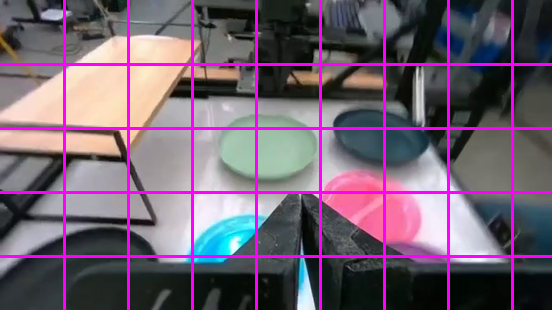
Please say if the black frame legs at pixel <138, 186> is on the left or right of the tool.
left

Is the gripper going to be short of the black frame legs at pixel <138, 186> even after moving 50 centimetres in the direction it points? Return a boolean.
false

